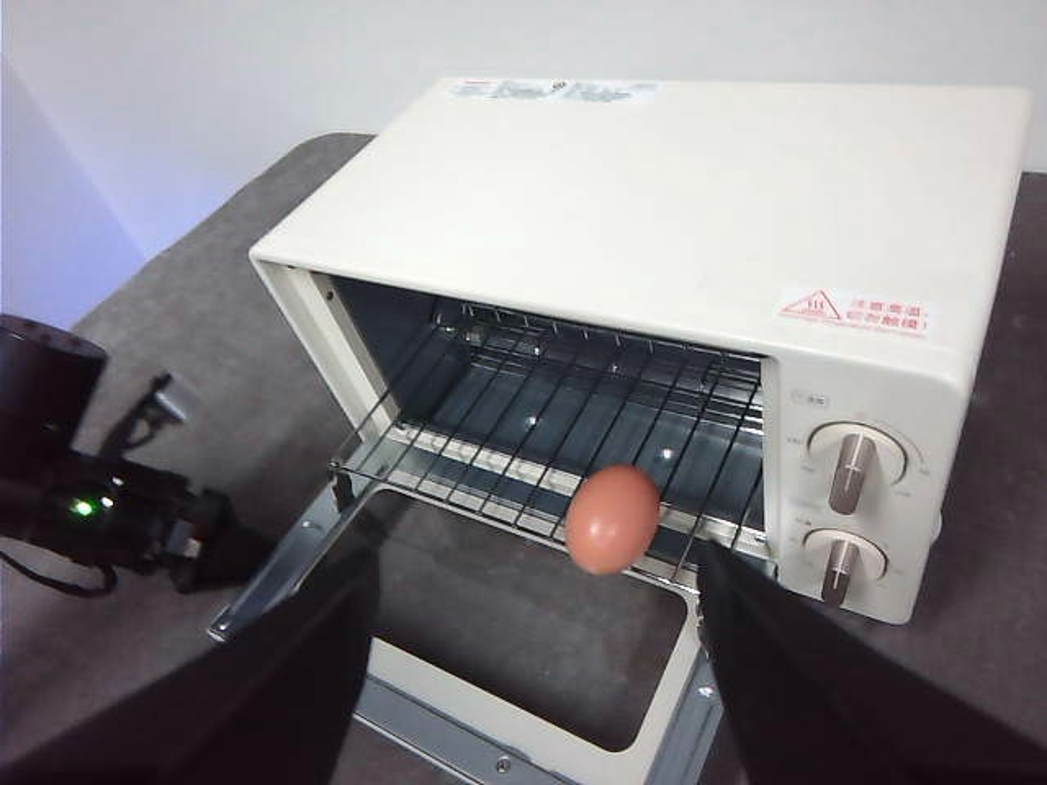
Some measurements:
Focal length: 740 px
The estimated width of the egg is 4.6 centimetres.
In the real scene, the oven at pixel column 687, row 180 and the egg at pixel column 615, row 519 are separated by 17.3 centimetres, point to point.
In camera coordinates, the egg has a depth of 36.9 centimetres.
